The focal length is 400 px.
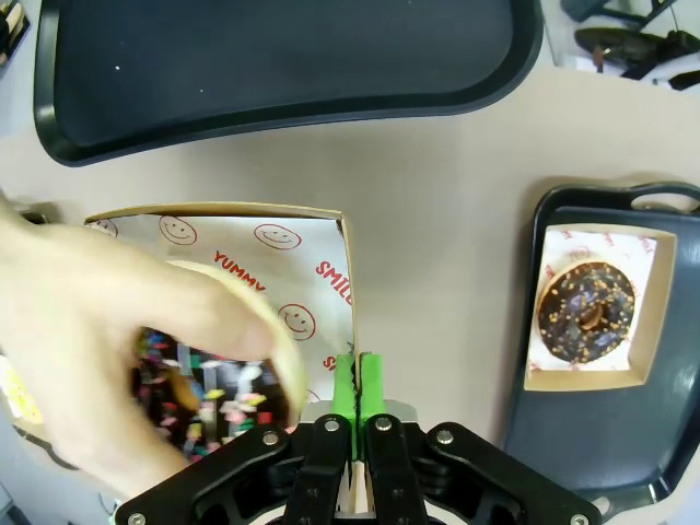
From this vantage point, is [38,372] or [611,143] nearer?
[38,372]

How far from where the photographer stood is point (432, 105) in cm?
27.0

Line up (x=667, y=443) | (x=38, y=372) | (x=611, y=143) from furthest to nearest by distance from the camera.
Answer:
(x=667, y=443) > (x=611, y=143) > (x=38, y=372)

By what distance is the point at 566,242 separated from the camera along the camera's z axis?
0.29 meters

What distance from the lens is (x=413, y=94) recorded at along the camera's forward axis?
0.917 ft

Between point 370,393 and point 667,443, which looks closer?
point 370,393

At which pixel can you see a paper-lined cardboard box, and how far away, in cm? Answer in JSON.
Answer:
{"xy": [273, 264], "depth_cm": 14.7}

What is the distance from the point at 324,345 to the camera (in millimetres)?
156

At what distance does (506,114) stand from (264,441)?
0.920 feet

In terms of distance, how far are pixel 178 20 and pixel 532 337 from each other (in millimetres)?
417

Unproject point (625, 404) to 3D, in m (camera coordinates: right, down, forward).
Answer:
(0.288, 0.142, 0.340)

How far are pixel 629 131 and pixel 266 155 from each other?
305 mm

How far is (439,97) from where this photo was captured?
0.900ft

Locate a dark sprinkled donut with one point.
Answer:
(202, 400)

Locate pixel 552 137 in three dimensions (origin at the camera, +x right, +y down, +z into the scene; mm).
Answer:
(155, -105, 273)

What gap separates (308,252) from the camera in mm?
143

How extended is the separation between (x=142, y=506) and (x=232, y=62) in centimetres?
32.4

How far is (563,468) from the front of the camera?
0.37 meters

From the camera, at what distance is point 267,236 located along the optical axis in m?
0.14
